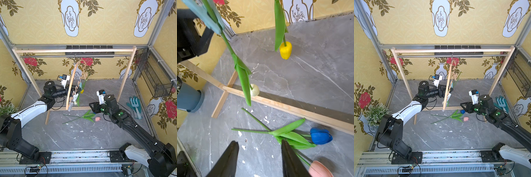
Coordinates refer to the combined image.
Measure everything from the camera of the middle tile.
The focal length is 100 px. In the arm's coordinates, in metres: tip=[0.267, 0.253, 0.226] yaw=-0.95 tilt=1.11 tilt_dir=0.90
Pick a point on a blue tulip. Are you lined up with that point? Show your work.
Blue tulip: at (320, 136)
Where the gripper would land if lowered vertically: (299, 153)
Gap right in the image ~ 0.057 m
Gap up in the image ~ 0.028 m
Image right, in the arm's axes = (cos(yaw), sin(yaw)) = (cos(-0.95), sin(-0.95)) = (0.582, -0.813)
Image up, in the arm's axes = (-sin(yaw), cos(yaw)) = (0.813, 0.582)
Move = gap right * image right + gap up * image up = 0.057 * (0.582, -0.813) + 0.028 * (0.813, 0.582) = (0.056, -0.030) m
New position = tip + move = (0.267, 0.253) + (0.056, -0.030) = (0.323, 0.223) m
Length of the move = sqrt(0.056**2 + (-0.030)**2) = 0.064 m
Lined up (within 0.02 m)? 0.064 >= 0.02, so no
